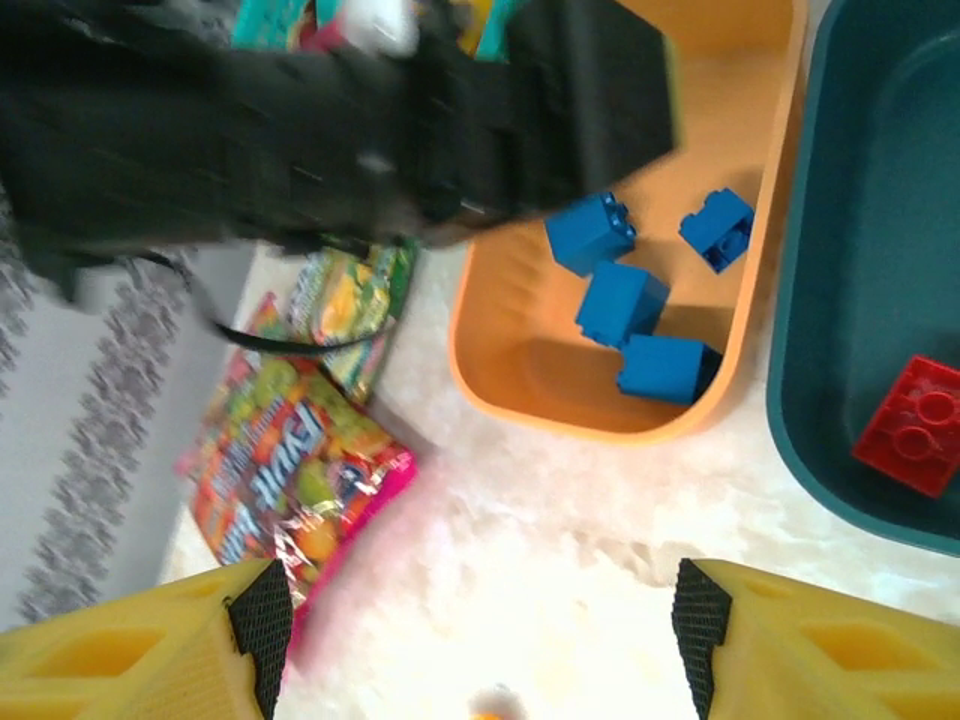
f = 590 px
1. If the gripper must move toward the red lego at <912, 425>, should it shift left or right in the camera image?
right
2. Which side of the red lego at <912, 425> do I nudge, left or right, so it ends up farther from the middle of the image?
left
